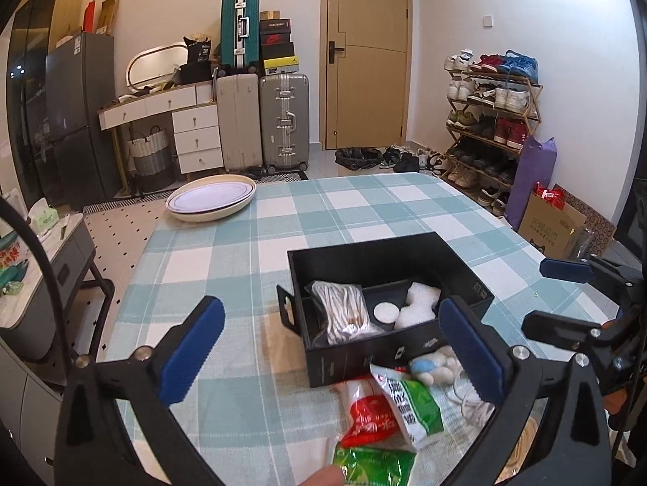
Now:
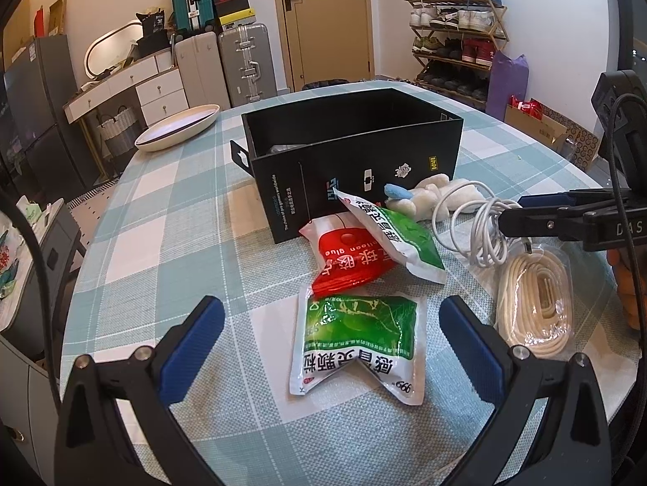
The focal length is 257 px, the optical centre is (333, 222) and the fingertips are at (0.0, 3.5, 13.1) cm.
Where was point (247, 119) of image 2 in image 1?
[293, 256]
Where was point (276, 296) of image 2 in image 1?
[309, 436]
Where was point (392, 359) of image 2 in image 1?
out of view
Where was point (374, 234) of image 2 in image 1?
[396, 416]
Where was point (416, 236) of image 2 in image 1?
[428, 413]
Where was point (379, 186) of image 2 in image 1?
[407, 354]
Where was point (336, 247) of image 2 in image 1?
[365, 414]
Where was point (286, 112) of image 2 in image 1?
[334, 253]
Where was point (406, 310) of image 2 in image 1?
[407, 460]
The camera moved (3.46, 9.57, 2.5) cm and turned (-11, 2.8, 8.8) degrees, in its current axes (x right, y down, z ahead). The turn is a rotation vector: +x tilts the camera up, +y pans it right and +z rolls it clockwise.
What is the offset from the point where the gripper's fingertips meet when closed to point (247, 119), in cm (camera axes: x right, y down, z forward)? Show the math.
Match in image 1: (293, 256)
Lens distortion: too large to triangulate
Estimated depth ≈ 23.4 cm
Right of the camera ≈ -8.6 cm
Down from the camera ≈ -10.4 cm
From the fingertips = (right, down, depth) - fingertips = (-8.6, -10.4, 23.4) - (0.0, 3.5, 13.1) = (-8.6, -13.9, 10.3) cm
Between the fingers? no
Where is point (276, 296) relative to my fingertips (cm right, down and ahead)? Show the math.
Match in image 1: (309, 436)
Lens distortion: too large to triangulate
Estimated depth ≈ 16.3 cm
Right of the camera ≈ -3.8 cm
Down from the camera ≈ 4.9 cm
From the fingertips = (right, down, depth) - fingertips = (-3.8, 4.9, 16.3) - (0.0, 3.5, 13.1) = (-3.8, 1.4, 3.2) cm
Between the fingers? no
